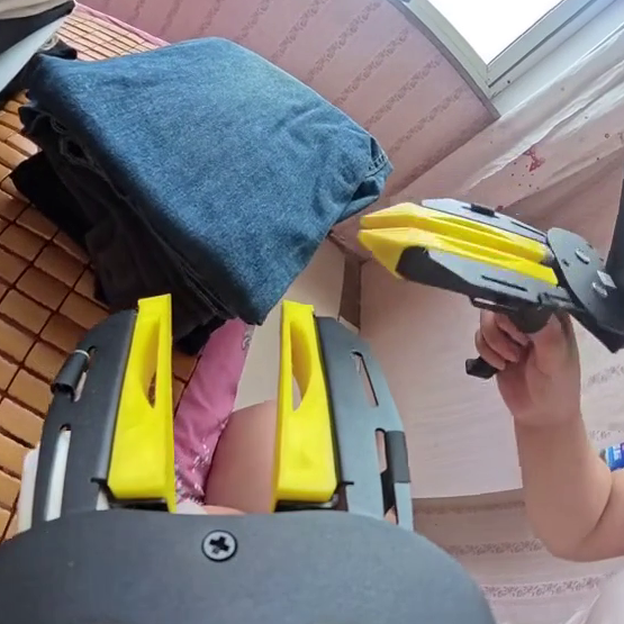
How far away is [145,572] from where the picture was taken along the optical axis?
0.037m

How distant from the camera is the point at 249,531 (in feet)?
0.158

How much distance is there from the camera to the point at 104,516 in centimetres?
4.2

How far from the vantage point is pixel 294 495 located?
0.063m

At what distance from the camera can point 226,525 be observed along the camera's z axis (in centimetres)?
4.8

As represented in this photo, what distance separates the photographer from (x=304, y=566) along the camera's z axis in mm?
45

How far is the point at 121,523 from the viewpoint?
0.042 metres

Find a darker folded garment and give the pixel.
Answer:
[93,242]

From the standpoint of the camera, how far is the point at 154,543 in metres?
0.042
